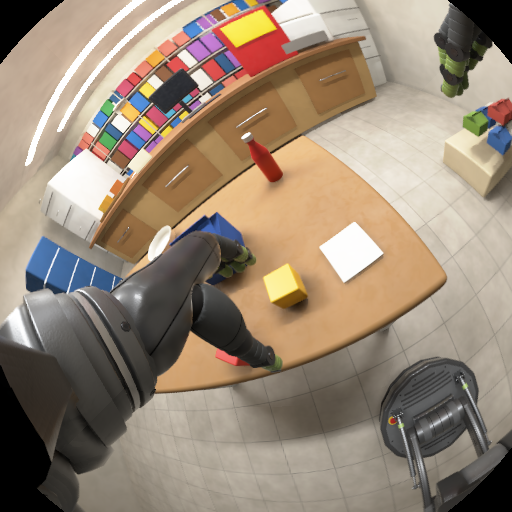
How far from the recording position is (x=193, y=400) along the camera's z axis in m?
1.30

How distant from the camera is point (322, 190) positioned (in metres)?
0.47

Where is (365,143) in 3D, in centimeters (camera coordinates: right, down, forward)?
(112.6, -115.7, 152.1)

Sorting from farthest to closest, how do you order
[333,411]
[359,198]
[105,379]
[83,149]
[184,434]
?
[83,149] > [184,434] > [333,411] > [359,198] > [105,379]

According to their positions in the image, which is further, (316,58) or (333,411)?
(316,58)

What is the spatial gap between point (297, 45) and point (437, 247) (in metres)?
2.39

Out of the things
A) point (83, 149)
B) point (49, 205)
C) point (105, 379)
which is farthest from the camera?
point (83, 149)

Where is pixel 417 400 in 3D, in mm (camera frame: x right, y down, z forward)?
(700, 626, 449)

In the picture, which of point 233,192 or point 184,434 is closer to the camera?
point 233,192

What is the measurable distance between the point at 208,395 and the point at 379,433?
4.221 feet

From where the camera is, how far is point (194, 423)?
118.0 centimetres

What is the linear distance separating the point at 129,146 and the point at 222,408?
15.599ft

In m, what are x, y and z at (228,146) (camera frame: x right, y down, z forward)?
(-0.330, -1.315, 2.042)

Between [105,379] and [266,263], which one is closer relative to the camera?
[105,379]

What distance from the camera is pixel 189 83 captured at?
1.69 meters

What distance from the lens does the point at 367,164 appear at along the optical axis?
4.633 feet

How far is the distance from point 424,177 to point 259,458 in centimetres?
246.5

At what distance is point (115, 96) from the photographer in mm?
2128

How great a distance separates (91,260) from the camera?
9.764ft

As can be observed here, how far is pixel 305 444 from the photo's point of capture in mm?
754

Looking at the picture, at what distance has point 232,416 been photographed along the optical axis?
3.542ft

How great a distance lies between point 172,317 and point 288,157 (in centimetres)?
67.8

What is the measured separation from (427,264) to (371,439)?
1.12 meters
